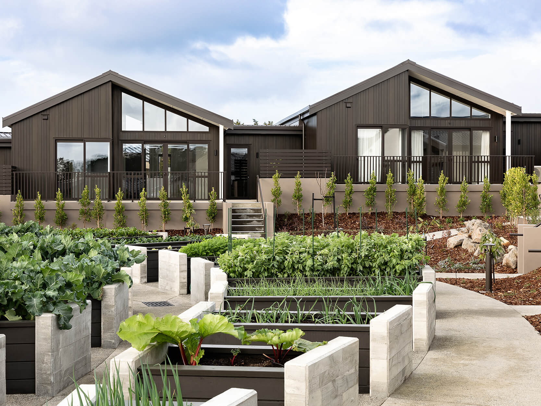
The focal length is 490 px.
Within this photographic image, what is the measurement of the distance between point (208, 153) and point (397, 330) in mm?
16670

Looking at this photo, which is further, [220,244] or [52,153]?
[52,153]

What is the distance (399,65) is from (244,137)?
22.3 feet

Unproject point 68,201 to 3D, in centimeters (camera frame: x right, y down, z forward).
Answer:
(-737, -5, 1799)

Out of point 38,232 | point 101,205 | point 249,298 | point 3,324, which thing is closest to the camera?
point 3,324

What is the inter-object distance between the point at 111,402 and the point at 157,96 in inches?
695

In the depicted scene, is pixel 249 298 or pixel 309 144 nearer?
pixel 249 298

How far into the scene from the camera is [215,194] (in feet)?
60.4

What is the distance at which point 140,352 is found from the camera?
121 inches

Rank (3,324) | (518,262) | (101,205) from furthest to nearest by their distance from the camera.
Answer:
1. (101,205)
2. (518,262)
3. (3,324)

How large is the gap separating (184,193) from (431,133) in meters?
10.3

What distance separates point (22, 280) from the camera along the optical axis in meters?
4.10

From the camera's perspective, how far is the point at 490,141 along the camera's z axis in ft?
66.8

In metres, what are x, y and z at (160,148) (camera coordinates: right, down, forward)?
(-4.45, -2.20, 19.91)

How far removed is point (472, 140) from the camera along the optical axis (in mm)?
20443

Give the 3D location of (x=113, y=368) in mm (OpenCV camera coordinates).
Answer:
(-900, 947, 2823)

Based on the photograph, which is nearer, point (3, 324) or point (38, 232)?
point (3, 324)

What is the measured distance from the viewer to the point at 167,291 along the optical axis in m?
9.05

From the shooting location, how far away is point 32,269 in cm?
437

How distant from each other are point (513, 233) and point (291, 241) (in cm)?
854

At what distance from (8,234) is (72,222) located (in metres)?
9.92

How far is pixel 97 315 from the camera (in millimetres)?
5395

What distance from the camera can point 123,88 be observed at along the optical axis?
19.5 meters
